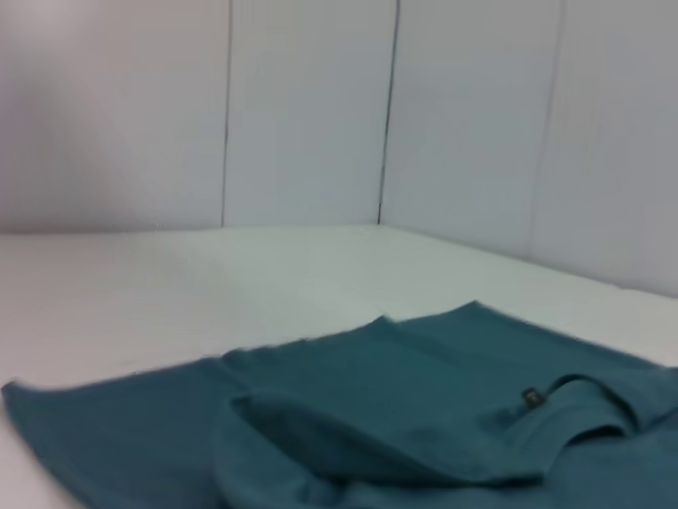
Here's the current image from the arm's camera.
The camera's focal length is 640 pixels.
<question>Can you measure the point at 146,218 to the point at 421,145? Report lengths in inches.</question>
<answer>about 23.0 inches</answer>
<question>What's the z-distance of the point at 421,145 from the camera? Report lengths in inches.</question>
<answer>about 53.8 inches</answer>
<question>Is the point at 208,182 more than 73 inches from where the picture was taken? Return a boolean.</question>
<answer>false</answer>
<question>How far is the point at 78,62 from me, looking through this camera? Report lengths in inches.</question>
<answer>about 41.3 inches</answer>
